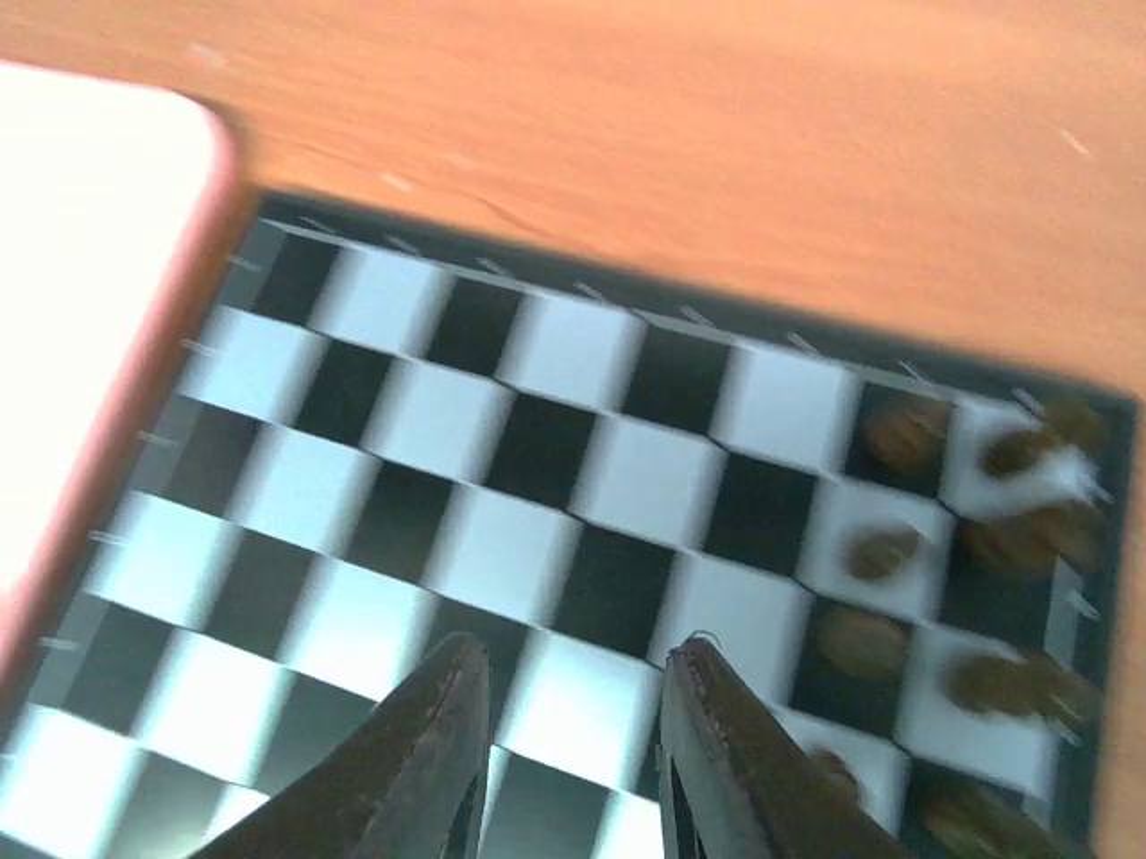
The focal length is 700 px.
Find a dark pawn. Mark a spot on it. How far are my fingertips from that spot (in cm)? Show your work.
Where the fingertips would meet: at (581, 676), depth ≈ 9.5 cm
Dark pawn: at (905, 437), depth ≈ 17.8 cm
Forward = object depth - fingertip depth = 17.8 - 9.5 = 8.3 cm
Right of the fingertips ≈ 8.3 cm
Down from the fingertips ≈ -3.1 cm
Straight-line distance = sqrt(forward^2 + right^2 + down^2) = sqrt(8.3^2 + 8.3^2 + (-3.1)^2) = 12.1 cm
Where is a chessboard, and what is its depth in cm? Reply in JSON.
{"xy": [427, 430], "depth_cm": 20.8}
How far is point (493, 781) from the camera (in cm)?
18.0
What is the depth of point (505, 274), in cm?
22.1
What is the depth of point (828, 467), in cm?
19.5
